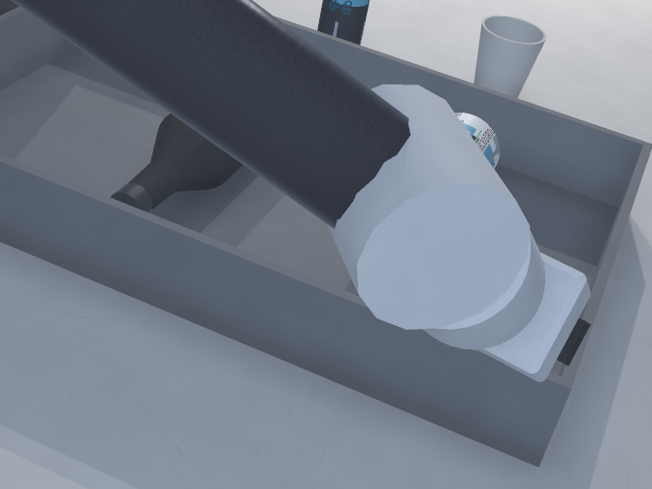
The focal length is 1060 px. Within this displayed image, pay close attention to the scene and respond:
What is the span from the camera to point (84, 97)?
103.9cm

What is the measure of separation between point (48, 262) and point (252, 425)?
8.88 inches

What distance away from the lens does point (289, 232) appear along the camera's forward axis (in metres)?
0.91

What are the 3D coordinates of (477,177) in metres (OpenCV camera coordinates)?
(0.048, -0.021, 0.332)

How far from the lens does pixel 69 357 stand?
74.2cm

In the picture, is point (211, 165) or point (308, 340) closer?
point (308, 340)

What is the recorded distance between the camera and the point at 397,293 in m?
0.35

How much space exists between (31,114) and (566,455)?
578 mm

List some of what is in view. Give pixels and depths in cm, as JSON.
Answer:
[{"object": "cup", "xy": [505, 55], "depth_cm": 115.3}]

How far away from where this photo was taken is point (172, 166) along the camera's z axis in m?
0.87

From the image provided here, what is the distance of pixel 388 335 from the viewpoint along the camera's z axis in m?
0.73

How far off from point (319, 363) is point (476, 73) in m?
0.54

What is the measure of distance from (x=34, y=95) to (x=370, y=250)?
766mm

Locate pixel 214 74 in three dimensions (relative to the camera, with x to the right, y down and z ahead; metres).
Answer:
(-0.034, -0.053, 0.328)

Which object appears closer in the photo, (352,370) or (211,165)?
(352,370)

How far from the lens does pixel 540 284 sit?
1.541ft

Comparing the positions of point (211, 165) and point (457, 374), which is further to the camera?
point (211, 165)

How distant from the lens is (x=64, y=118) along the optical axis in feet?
3.28
